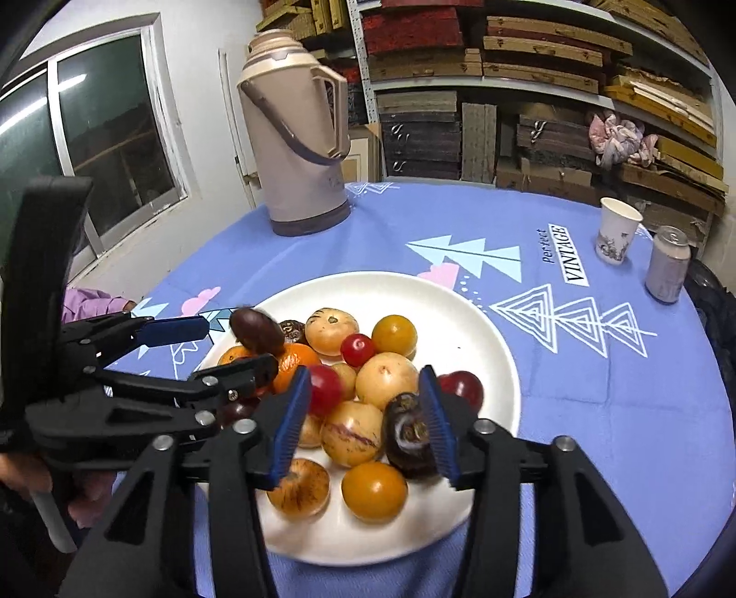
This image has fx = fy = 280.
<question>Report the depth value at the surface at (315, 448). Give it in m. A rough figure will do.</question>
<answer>0.18 metres</answer>
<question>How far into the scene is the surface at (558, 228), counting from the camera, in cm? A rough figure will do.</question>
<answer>38 centimetres</answer>
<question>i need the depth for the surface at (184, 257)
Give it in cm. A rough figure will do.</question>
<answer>120 centimetres</answer>
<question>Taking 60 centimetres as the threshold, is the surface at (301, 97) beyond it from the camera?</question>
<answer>No</answer>
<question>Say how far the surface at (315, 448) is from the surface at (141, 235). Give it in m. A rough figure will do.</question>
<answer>1.33 metres</answer>
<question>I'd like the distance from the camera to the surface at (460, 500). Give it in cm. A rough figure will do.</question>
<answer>12 centimetres</answer>
